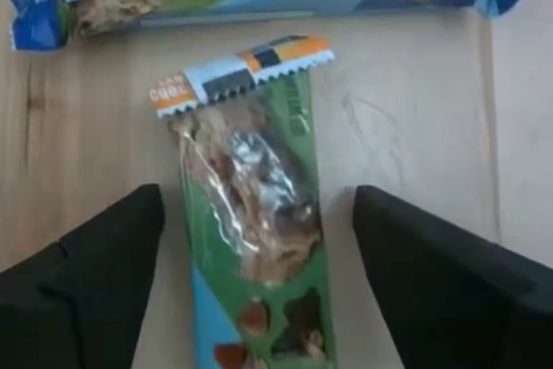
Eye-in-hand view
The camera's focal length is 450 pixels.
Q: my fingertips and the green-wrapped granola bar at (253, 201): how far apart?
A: 1.3 centimetres
